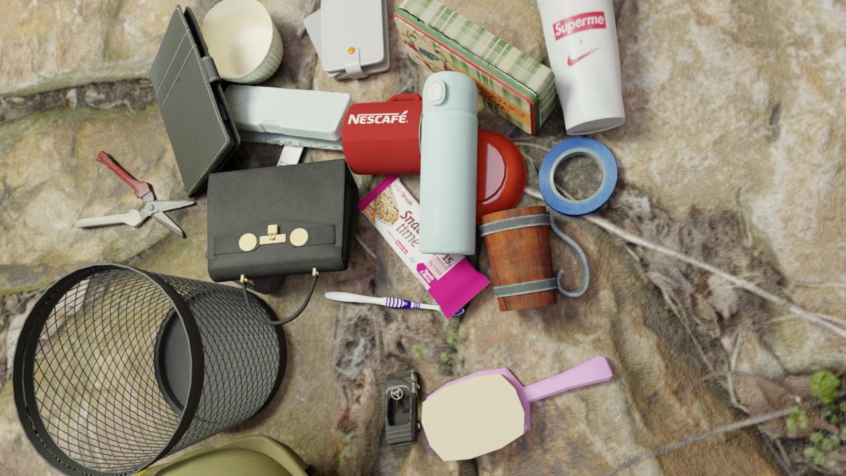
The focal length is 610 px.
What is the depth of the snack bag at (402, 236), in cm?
76.0
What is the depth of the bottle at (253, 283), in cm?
81.2
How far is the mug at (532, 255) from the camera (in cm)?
70.5
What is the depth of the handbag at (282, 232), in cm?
73.9
